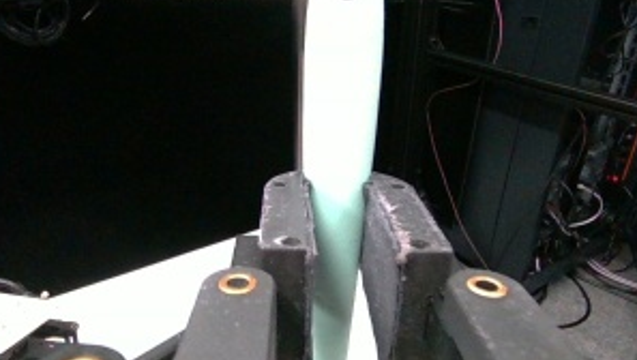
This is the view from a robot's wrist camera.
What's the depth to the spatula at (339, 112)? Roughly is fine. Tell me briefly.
The distance between the lens and the spatula at (339, 112) is 4 inches.
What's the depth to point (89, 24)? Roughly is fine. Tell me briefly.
The distance between the lens and point (89, 24) is 38 inches.
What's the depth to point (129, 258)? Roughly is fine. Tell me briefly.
The distance between the lens and point (129, 258) is 48 inches.
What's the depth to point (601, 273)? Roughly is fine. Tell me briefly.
The distance between the lens and point (601, 273) is 66 inches.
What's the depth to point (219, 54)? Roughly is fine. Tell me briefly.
The distance between the lens and point (219, 54) is 45 inches.
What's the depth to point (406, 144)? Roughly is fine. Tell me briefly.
The distance between the lens and point (406, 144) is 54 inches.
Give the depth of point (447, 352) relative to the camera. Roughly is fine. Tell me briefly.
From where the picture was taken, point (447, 352) is about 3 inches away.
